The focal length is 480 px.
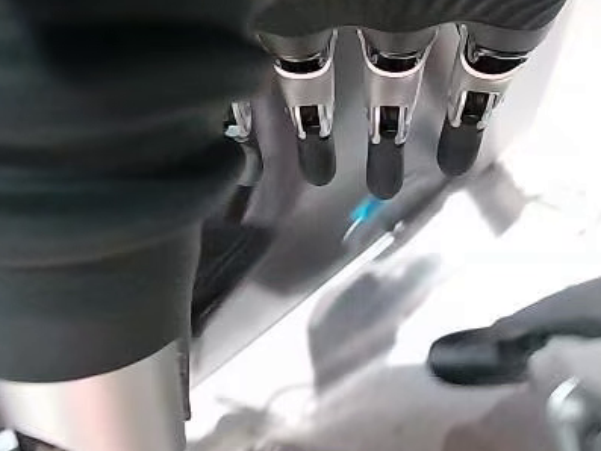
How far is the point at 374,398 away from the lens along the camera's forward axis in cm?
59.5

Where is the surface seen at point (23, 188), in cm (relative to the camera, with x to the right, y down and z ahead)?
(-3.0, -0.4, 5.5)

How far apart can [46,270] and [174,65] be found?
31 millimetres

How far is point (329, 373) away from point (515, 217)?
0.303m

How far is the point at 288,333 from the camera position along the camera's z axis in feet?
2.091

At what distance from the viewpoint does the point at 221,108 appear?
64 mm

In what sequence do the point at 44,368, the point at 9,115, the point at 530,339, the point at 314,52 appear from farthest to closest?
the point at 530,339 > the point at 314,52 > the point at 44,368 > the point at 9,115

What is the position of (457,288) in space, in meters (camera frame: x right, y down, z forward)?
(0.194, 0.077, 0.577)

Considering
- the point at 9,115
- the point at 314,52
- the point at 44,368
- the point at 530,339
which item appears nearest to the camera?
the point at 9,115

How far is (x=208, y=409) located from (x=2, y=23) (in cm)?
69.8

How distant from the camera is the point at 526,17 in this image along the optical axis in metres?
0.094

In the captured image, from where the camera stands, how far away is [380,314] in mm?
602

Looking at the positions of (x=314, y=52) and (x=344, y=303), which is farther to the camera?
(x=344, y=303)

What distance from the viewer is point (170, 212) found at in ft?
0.204

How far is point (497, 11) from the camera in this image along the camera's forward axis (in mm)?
90

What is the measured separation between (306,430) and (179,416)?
0.587 m

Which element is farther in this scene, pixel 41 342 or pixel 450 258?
pixel 450 258

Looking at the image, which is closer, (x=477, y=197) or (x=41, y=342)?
(x=41, y=342)

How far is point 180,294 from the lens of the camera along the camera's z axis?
3.01 inches

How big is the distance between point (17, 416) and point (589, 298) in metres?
0.597

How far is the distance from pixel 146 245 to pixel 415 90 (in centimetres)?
12.2

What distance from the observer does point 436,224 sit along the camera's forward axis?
0.589m

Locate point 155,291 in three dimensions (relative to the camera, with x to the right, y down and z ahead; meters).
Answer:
(-0.022, 0.010, 0.071)
